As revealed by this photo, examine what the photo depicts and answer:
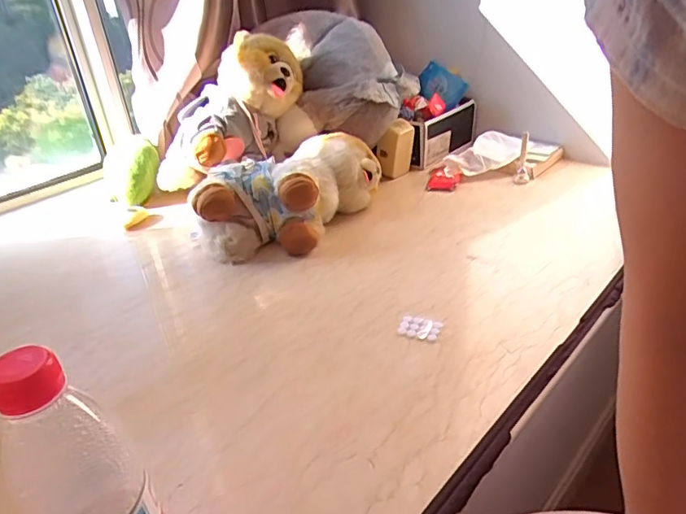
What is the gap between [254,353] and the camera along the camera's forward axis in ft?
1.888

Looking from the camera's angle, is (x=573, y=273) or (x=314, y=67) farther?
(x=314, y=67)

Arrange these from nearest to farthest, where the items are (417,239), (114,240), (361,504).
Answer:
(361,504) → (417,239) → (114,240)

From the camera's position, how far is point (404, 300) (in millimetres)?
634

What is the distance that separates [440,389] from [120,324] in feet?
1.289

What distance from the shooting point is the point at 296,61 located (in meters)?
0.838

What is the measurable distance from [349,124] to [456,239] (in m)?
0.260

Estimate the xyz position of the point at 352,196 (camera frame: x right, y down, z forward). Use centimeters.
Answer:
(1.5, -9.3, 80.8)

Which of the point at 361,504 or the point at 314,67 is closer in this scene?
the point at 361,504

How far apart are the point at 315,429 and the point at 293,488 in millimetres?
62

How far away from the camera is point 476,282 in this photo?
0.651 metres

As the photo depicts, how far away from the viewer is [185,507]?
42.2 centimetres

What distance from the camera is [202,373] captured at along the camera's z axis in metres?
0.557

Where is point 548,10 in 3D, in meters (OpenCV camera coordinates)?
(0.396, -0.475, 1.009)

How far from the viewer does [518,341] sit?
0.554 meters

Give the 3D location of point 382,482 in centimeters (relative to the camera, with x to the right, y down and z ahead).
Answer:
(3.3, 18.4, 42.8)

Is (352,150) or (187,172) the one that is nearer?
(352,150)

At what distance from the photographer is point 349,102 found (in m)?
0.819

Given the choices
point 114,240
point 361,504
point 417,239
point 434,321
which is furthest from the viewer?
point 114,240

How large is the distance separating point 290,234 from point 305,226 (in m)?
0.029

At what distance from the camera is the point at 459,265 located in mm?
683

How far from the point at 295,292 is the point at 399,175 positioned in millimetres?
366

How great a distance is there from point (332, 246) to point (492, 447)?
0.393 m
